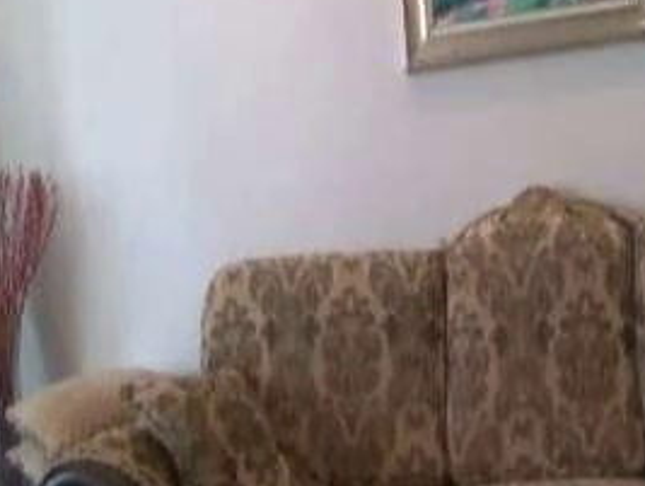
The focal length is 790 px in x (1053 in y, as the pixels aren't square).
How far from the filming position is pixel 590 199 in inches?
87.40

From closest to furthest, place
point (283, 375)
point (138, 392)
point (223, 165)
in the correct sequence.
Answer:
point (138, 392)
point (283, 375)
point (223, 165)

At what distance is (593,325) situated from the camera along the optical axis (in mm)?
1964

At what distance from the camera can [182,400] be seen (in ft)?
6.38

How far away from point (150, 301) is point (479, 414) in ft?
3.98

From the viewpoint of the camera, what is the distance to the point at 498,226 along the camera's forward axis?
215.5cm

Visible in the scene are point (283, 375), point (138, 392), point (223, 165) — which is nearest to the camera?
point (138, 392)

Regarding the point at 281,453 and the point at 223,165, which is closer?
the point at 281,453

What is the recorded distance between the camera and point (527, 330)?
2026mm

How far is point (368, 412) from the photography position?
2131mm

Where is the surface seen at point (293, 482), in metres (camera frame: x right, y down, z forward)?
(-0.066, 0.463, 2.054)

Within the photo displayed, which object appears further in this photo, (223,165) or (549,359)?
(223,165)

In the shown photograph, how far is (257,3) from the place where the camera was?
2.61m

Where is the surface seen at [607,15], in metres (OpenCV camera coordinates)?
(0.835, -0.502, 2.220)

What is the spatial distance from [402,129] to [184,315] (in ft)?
2.82

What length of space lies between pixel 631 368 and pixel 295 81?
1.25 meters

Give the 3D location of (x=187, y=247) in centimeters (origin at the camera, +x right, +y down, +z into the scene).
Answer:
(-42.6, 1.4, 269.3)

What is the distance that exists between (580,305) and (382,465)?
614mm

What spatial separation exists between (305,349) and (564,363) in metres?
0.72

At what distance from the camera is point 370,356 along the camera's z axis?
2.17 meters

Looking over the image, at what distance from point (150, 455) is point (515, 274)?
976mm

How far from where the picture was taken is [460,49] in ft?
7.78
